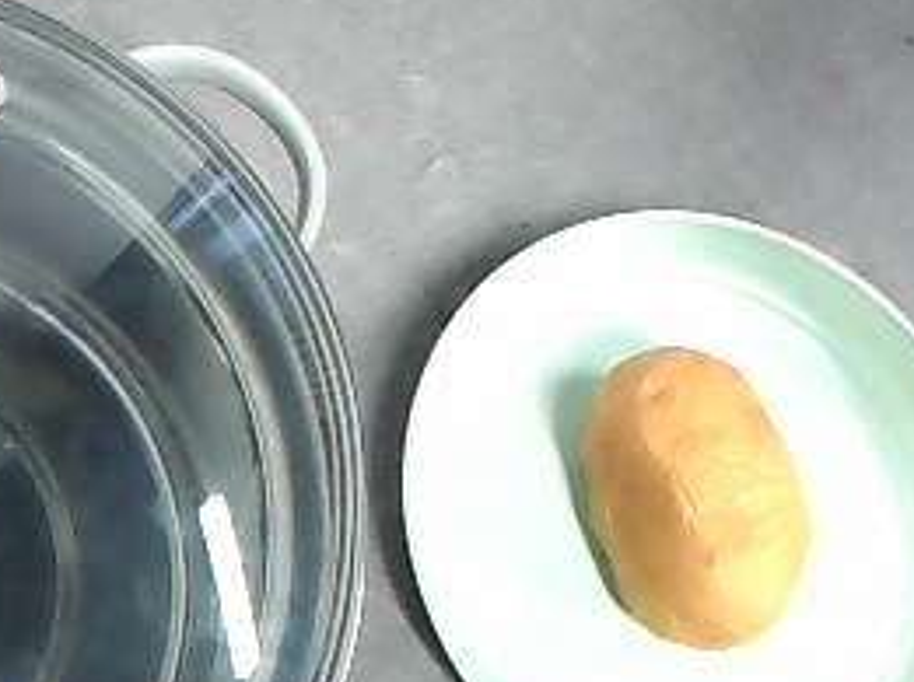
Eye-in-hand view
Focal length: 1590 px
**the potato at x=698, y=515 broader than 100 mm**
No

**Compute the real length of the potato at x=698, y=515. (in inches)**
About 3.6 in.

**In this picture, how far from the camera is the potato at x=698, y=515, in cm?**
Somewhere near 47.0 cm.

